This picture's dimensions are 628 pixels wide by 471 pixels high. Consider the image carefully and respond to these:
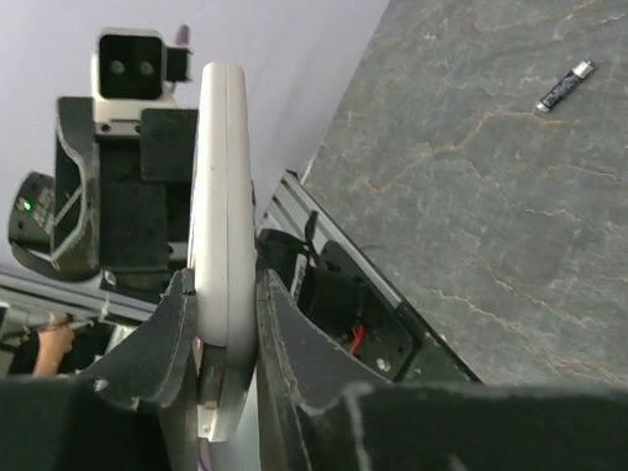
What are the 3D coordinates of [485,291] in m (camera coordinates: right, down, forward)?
(0.125, 0.041, 0.421)

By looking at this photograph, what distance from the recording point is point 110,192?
0.940 ft

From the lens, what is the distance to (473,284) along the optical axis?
43.2 cm

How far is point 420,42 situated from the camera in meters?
0.593

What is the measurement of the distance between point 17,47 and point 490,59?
1.765 feet

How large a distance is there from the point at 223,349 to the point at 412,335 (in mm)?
358

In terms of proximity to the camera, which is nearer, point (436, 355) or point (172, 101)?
point (172, 101)

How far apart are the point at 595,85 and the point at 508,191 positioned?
0.091 metres

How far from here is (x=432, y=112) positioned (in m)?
0.539

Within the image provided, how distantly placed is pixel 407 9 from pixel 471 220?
1.029 ft

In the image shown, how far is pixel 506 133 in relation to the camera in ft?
1.469

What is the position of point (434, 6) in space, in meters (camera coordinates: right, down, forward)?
(0.128, -0.247, 0.589)

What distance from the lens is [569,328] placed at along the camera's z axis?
35.6cm

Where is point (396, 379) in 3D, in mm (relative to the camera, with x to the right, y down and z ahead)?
(67, 120, 465)

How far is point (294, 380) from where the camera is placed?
74mm

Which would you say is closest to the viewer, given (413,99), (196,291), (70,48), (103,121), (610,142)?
(196,291)

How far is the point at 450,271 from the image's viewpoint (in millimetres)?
456

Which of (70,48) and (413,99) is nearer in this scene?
(413,99)

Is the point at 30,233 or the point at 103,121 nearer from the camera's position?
the point at 103,121

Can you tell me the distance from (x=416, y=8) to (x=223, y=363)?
0.589 m

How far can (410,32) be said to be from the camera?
61.9 cm

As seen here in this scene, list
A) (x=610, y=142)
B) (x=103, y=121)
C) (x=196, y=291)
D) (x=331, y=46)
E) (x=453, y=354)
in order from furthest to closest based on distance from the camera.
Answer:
1. (x=331, y=46)
2. (x=453, y=354)
3. (x=610, y=142)
4. (x=103, y=121)
5. (x=196, y=291)

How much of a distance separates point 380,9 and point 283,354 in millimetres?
734
